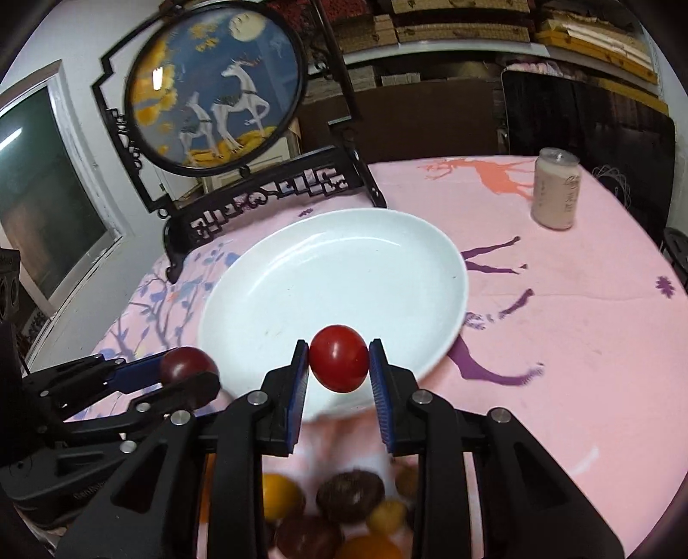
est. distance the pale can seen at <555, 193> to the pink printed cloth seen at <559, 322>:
16 cm
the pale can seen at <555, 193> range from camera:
22 cm
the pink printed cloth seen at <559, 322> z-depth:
17 cm
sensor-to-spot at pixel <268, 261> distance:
32 cm
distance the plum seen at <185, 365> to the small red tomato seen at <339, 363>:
9 cm
